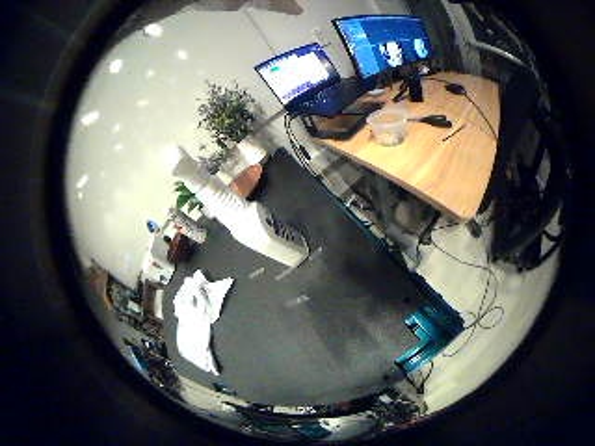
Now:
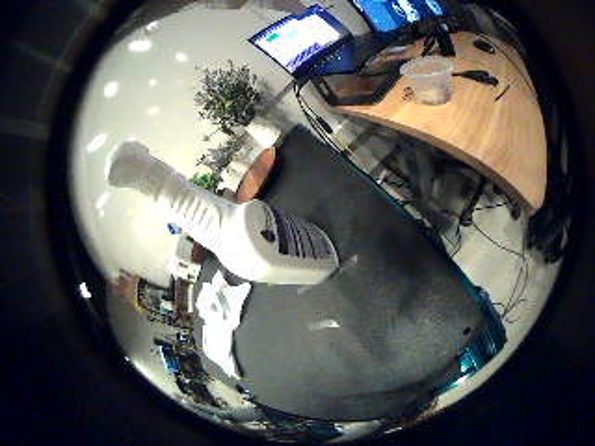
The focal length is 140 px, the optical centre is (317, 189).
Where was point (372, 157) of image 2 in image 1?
[343, 181]
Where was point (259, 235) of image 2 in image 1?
[264, 220]
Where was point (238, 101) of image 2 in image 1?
[236, 120]
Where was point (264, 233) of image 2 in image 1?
[267, 220]
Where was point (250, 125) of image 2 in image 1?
[241, 142]
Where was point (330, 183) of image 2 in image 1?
[305, 198]
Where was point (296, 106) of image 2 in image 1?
[282, 131]
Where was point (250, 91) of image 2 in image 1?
[246, 113]
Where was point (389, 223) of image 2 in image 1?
[344, 226]
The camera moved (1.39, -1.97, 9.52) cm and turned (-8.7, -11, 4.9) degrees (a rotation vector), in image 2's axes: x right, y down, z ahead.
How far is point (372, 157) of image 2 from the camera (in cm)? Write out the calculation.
In image 1: (343, 181)
Lens distortion: small
With the camera's turn undone = (343, 181) rotated by (8.7, 11, -4.9) degrees = (371, 155)
Shift in y = 155 − 157 = -2 px, too small to triangulate
Depth by eye ≈ 94.3 cm
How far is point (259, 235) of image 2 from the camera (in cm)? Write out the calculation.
In image 1: (264, 220)
Lens distortion: small
With the camera's turn undone = (264, 220) rotated by (8.7, 11, -4.9) degrees = (296, 200)
Shift in x = 296 − 259 = 37 px
Pixels from centre = 296 − 317 = -21 px
Depth = (focal length × move right − pixels from centre × move ahead) / shift = (140 × 1.39 − (-21) × 9.52) / 37 = (194.6 − (-199.92)) / 37 = 394.52 / 37 = 10.7 cm
